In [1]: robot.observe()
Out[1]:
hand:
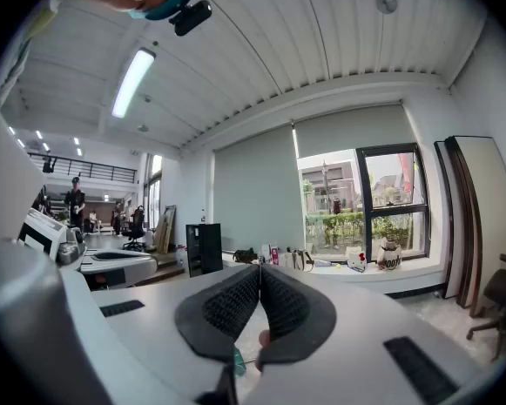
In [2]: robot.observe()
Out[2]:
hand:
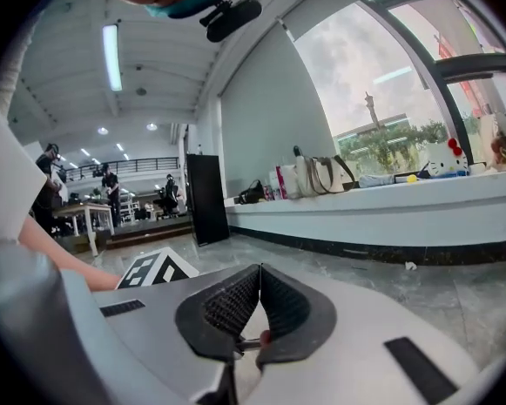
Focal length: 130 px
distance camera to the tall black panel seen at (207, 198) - 1.49m.
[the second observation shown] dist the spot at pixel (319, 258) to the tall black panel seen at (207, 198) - 1.27m.
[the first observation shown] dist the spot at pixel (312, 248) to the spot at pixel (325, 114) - 1.96m.
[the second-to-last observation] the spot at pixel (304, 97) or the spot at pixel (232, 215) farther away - The spot at pixel (232, 215).
